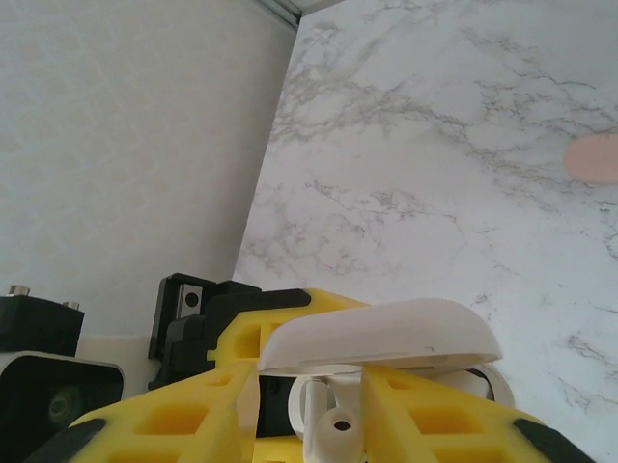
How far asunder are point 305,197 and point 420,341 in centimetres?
55.2

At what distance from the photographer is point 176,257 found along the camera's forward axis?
2.341ft

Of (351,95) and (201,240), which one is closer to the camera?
(351,95)

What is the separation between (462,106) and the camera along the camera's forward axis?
17.70 inches

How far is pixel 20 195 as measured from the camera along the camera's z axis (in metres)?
0.536

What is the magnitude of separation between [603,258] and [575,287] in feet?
0.110

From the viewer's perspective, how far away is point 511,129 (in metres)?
0.403

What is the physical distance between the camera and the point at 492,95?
0.425 m

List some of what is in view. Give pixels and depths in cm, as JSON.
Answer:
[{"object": "case lid", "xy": [386, 333], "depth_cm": 8.3}, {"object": "earbud", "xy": [338, 429], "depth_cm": 9.5}]

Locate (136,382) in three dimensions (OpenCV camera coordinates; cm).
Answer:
(-6.3, 5.5, 13.9)

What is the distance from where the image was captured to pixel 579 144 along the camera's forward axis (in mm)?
332

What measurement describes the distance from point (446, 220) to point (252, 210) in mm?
396

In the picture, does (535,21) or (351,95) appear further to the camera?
(351,95)

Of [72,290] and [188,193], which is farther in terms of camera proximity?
[188,193]

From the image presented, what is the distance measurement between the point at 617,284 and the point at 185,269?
0.646m

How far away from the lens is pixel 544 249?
1.175ft

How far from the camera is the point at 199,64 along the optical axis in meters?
0.691

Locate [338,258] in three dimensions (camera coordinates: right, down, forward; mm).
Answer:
(42, 34, 545)
